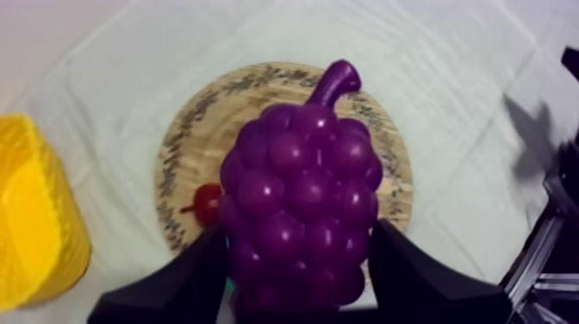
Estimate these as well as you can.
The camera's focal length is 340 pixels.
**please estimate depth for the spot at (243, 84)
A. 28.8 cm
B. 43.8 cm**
B

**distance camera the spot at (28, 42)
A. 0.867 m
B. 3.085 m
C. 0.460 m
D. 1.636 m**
C

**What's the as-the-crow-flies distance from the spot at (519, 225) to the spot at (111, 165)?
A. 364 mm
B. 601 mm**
B

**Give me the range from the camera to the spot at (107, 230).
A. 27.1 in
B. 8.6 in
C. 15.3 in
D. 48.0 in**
C

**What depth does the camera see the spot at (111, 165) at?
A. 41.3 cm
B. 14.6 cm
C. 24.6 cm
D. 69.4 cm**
A

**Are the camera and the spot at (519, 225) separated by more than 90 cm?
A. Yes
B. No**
B

